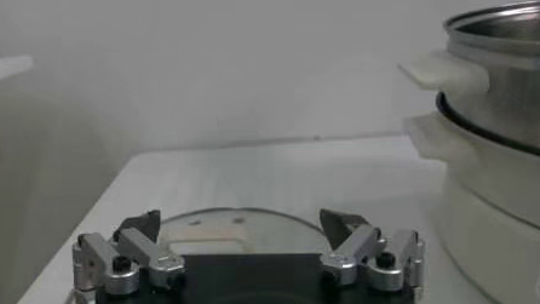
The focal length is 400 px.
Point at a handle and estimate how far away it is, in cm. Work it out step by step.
Location: (441, 73)
Opposite edges: (411, 62), (488, 88)
Span in the image = √((488 - 411)² + (88 - 62)²) = 81 px
Physical span ≈ 6.6 cm
Distance from the camera = focal length · physical span / span in the image = 400 · 6.6 / 81 = 32.6 cm
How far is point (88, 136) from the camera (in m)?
0.758
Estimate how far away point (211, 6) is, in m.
0.656
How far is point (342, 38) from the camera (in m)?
0.646
